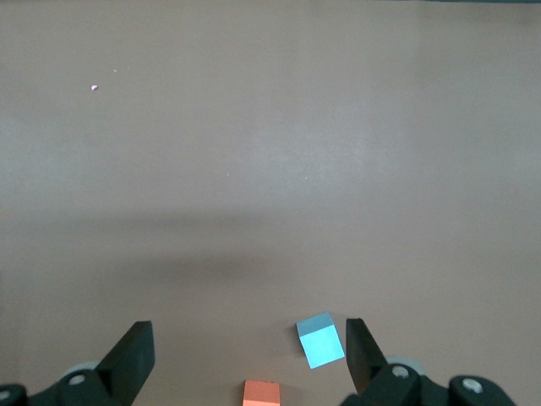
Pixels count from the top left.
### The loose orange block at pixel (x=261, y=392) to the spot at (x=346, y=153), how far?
From the loose orange block at pixel (x=261, y=392) to the spot at (x=346, y=153) it is 17.4 inches.

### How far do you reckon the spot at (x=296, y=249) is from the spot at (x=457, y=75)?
Straight-line distance, the spot at (x=296, y=249) to the spot at (x=457, y=75): 16.4 inches.

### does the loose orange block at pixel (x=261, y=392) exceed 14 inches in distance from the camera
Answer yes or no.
yes

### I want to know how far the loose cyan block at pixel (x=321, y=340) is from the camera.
The camera is separated from the loose cyan block at pixel (x=321, y=340) by 21.1 inches.

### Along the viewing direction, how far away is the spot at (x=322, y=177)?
Relative to the camera, the spot at (x=322, y=177) sits at a depth of 22.6 inches.

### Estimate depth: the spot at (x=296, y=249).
The distance from the camera to the spot at (x=296, y=249) is 22.9 inches.

